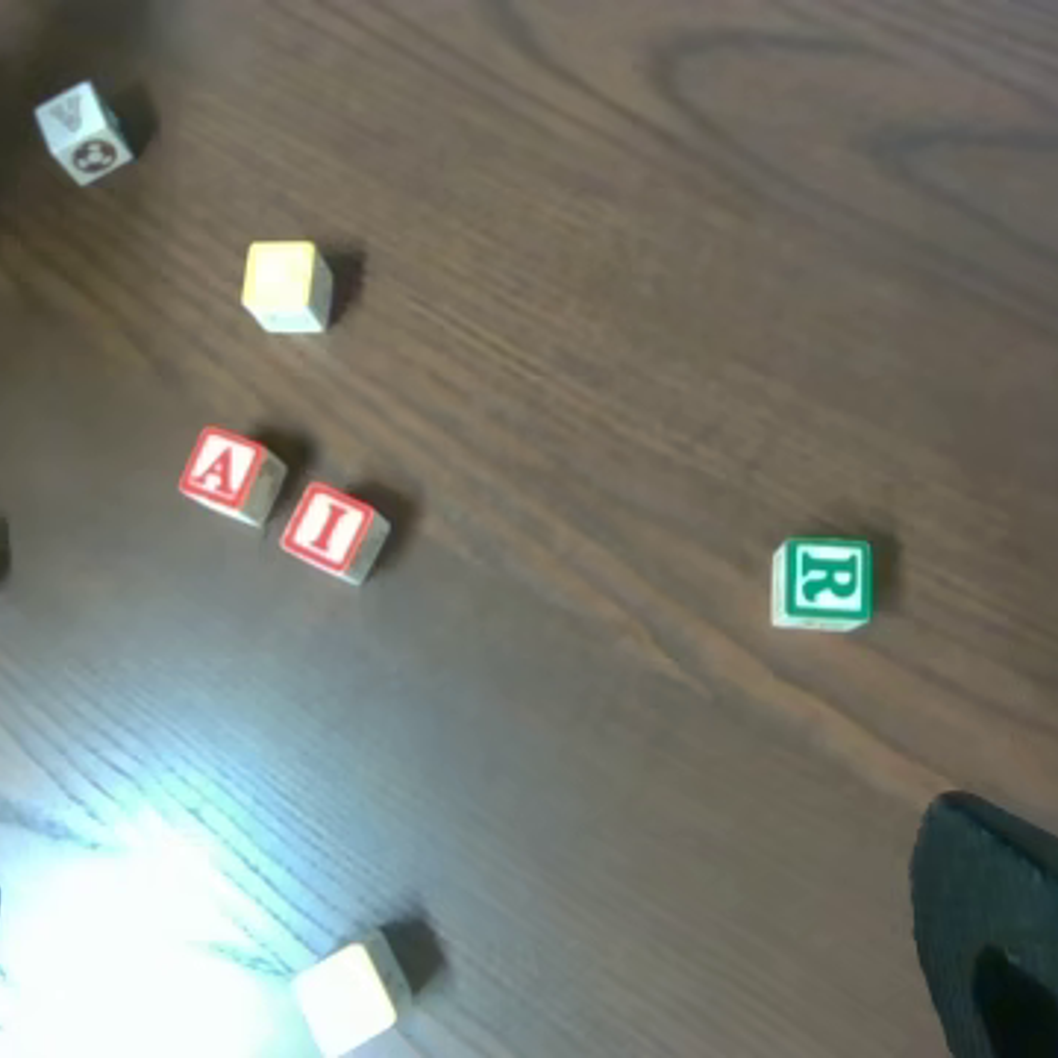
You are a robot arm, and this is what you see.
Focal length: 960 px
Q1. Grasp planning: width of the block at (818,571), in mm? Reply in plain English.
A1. Around 34 mm, I'd say.

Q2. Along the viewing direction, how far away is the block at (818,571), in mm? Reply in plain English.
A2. That's 345 mm.

